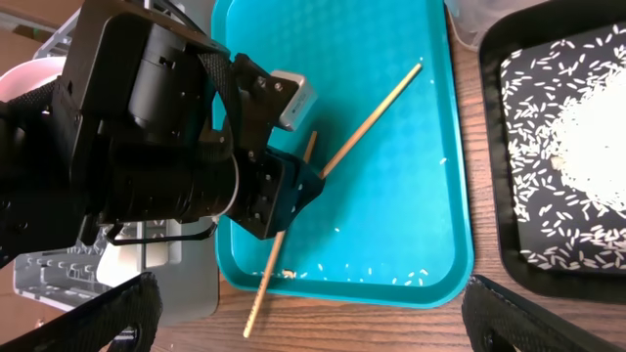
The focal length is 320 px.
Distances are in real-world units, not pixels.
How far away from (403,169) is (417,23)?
0.443 feet

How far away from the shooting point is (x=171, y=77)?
6.25 inches

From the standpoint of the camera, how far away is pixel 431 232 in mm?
268

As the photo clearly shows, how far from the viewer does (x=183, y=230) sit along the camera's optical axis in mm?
391

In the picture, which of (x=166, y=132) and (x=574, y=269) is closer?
(x=166, y=132)

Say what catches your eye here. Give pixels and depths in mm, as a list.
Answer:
- heaped rice (587,137): 215 mm

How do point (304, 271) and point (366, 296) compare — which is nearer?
point (366, 296)

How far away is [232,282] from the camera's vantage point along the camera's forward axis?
0.38 m

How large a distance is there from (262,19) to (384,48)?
187mm

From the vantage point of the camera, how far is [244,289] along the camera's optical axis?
14.54 inches

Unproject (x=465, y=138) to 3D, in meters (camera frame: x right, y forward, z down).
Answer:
(0.127, 0.261, -0.030)

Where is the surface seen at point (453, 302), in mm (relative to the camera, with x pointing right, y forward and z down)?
(115, 256, 104)

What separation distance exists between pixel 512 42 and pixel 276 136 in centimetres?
24.4

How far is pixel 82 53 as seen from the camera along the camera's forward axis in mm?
147

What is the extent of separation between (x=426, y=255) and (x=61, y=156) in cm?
26.0

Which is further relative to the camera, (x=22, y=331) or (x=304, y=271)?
(x=22, y=331)

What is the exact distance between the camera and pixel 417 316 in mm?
271

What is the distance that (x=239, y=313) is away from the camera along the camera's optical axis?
0.40 m
